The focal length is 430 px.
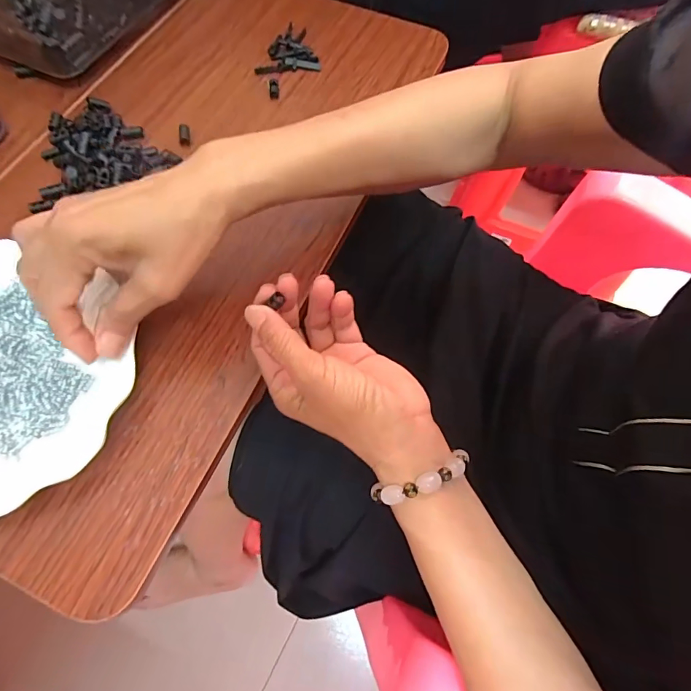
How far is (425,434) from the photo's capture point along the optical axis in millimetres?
249

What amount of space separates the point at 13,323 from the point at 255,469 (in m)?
0.206

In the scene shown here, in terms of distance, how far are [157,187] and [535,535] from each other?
334 millimetres

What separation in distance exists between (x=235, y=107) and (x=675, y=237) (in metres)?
0.424

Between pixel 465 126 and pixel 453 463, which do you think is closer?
pixel 453 463

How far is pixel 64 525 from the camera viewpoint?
26.2 centimetres

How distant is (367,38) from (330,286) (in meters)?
0.326

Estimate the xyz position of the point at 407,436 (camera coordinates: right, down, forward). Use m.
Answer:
(0.035, 0.051, 0.242)

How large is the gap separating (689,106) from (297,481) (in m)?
0.346

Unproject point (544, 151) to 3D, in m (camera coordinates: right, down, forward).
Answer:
(0.136, -0.132, 0.293)

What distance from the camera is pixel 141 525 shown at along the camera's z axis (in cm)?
26.3

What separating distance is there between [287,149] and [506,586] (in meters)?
0.277

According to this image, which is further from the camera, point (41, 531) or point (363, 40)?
point (363, 40)

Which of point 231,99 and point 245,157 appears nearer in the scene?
point 245,157

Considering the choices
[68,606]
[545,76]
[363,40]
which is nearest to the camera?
[68,606]

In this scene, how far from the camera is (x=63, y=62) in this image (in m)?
0.375

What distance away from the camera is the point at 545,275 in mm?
498

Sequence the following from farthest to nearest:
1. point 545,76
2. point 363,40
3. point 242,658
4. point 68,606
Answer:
1. point 242,658
2. point 363,40
3. point 545,76
4. point 68,606

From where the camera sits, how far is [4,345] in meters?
0.292

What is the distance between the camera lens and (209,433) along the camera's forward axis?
283mm

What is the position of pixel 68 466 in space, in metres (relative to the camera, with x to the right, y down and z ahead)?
(-0.161, 0.071, 0.251)

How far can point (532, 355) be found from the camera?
40.8 centimetres

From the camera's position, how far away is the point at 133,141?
0.375 metres
